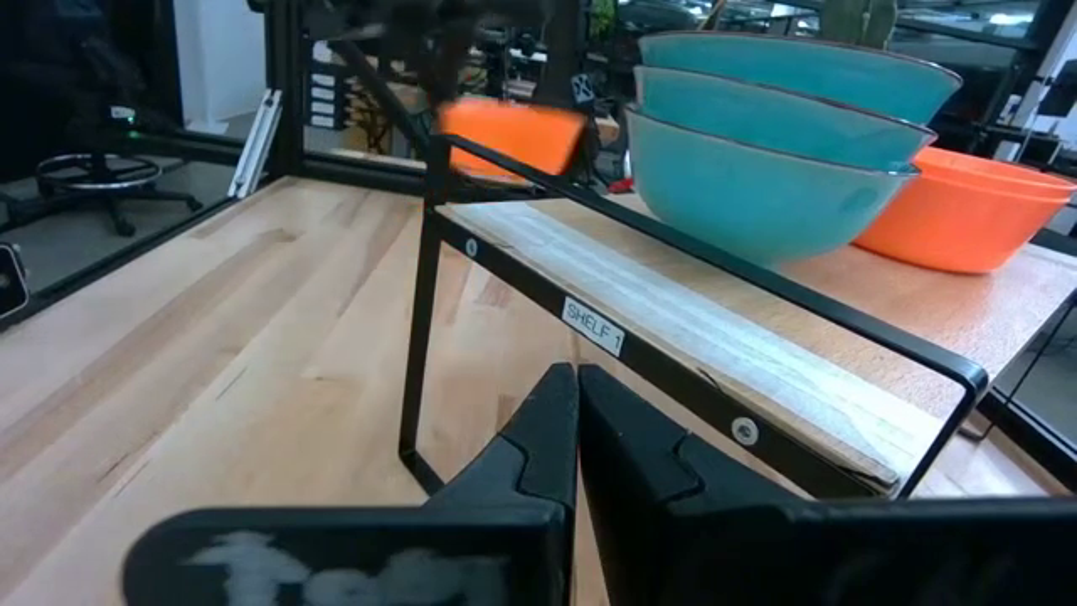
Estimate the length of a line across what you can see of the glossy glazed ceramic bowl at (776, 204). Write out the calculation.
Real size ≈ 8.8 cm
Edges: (636, 173), (869, 222)
Apparent size = √((869 - 636)² + (222 - 173)²) = 238 px
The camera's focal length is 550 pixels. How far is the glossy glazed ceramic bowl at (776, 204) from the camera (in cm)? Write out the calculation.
Distance from the camera = focal length × real size / apparent size = 550 × 8.8 / 238 = 20.3 cm
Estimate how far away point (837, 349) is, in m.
0.177
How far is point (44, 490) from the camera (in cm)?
25.3
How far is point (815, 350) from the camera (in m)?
0.175
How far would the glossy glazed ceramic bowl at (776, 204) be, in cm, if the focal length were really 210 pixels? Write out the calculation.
Distance from the camera = focal length × real size / apparent size = 210 × 8.8 / 238 = 7.8 cm
